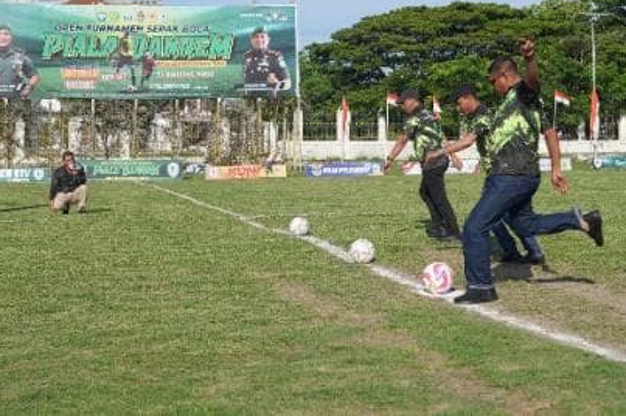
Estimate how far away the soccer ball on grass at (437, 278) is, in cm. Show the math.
Edge pixels: (437, 260), (437, 295)
Physical span: about 29.9 cm
Span in pixels = 295 - 260 = 35 px
Focal length: about 1000 px
Depth = focal length * physical span / span in pixels = 1000 * 29.9 / 35 = 854.3 cm
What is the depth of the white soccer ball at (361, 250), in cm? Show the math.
Edge pixels: (347, 251), (375, 251)
Physical span: about 30.4 cm
Span in pixels = 375 - 347 = 28 px
Depth = focal length * physical span / span in pixels = 1000 * 30.4 / 28 = 1085.7 cm
